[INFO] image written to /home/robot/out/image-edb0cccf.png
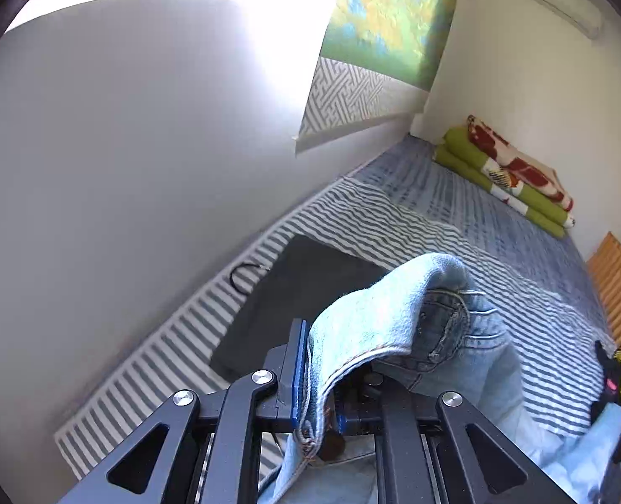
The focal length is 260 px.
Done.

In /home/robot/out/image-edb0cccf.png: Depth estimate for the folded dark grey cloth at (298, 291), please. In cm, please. 39.8 cm
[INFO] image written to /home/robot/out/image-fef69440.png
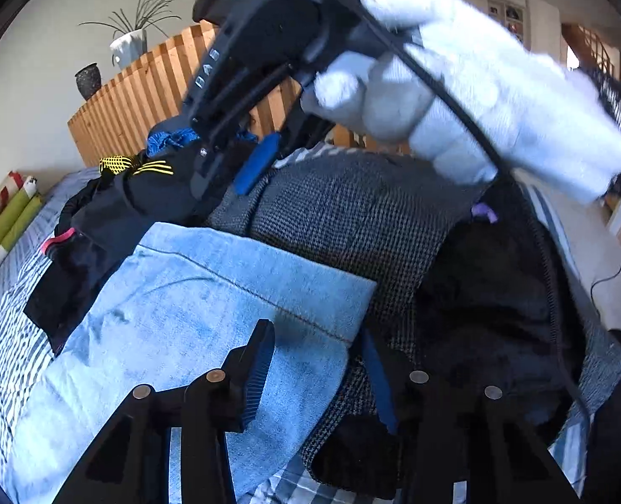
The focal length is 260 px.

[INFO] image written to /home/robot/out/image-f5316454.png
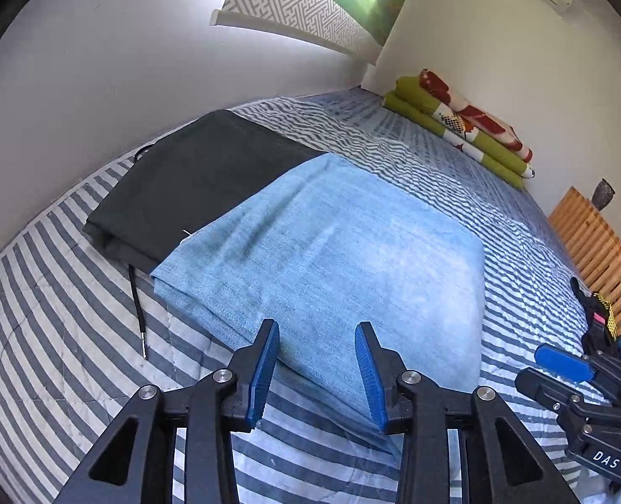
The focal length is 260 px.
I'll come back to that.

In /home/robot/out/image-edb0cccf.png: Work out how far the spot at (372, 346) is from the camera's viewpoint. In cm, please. 7.4 cm
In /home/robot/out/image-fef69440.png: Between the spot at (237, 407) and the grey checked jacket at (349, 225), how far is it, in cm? 10.2 cm
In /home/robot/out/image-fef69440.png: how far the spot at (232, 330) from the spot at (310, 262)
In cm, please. 5.5 cm
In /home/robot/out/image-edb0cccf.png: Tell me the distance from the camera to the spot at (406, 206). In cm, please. 75.6 cm
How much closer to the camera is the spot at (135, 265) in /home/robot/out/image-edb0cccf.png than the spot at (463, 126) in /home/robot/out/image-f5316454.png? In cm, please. 81.3 cm
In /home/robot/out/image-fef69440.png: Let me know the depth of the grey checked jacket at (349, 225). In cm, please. 13.4 cm
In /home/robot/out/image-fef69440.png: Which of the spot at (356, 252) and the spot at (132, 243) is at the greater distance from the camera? The spot at (132, 243)
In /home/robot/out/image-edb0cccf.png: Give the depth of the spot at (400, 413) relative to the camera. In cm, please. 6.1 cm
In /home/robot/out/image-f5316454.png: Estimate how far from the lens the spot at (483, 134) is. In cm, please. 108.4 cm
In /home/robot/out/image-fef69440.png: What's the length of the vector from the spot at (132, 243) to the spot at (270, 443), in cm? 25.1 cm
